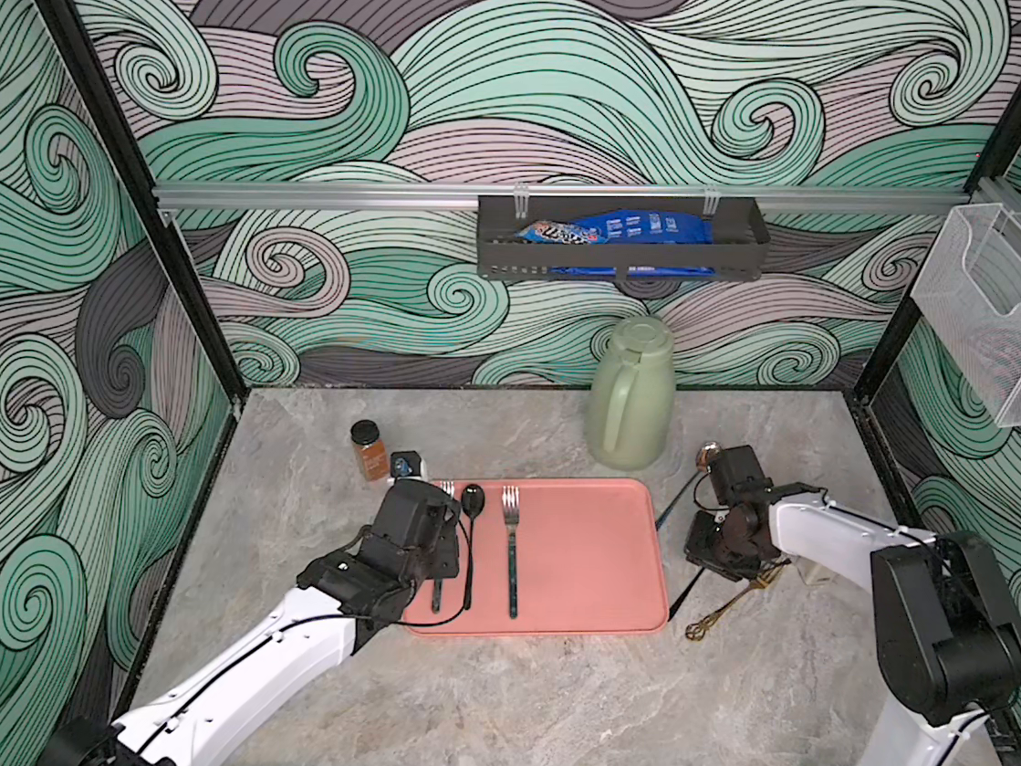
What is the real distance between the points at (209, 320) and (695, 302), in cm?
83.5
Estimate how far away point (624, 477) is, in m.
1.112
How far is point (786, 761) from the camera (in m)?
0.824
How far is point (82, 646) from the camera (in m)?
0.843
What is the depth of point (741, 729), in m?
0.849
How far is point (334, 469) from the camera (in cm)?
112.0
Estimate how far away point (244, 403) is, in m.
1.232
